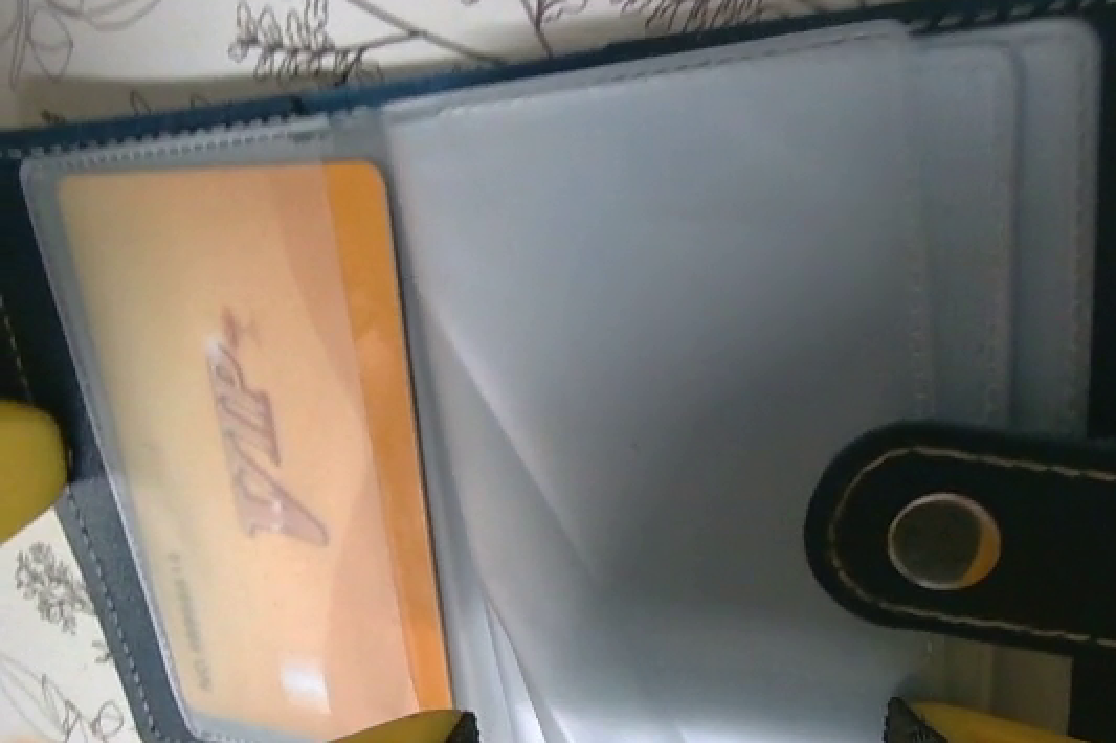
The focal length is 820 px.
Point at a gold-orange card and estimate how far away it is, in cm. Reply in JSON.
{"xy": [239, 291], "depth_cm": 11.1}
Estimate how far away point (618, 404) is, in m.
0.09
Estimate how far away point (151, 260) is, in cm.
11.5
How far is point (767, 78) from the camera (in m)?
0.08
